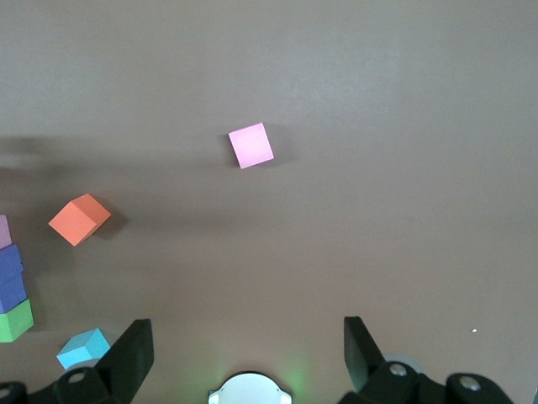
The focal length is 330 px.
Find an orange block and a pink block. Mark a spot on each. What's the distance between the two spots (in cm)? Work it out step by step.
Orange block: pixel (82, 215), depth ≈ 57.2 cm
Pink block: pixel (250, 145), depth ≈ 54.3 cm
Gap in the image plane ≈ 32.2 cm
Depth gap = 57.2 − 54.3 = 2.9 cm
Straight-line distance = √(gap in the image plane² + depth gap²) = √(32.2² + 2.9²) = 32.3 cm
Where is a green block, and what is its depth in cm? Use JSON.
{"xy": [18, 320], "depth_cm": 65.1}
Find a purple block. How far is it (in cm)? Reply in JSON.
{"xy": [12, 289], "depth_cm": 63.5}
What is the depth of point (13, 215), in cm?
63.2
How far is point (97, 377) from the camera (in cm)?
10.3
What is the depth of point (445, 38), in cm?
56.0
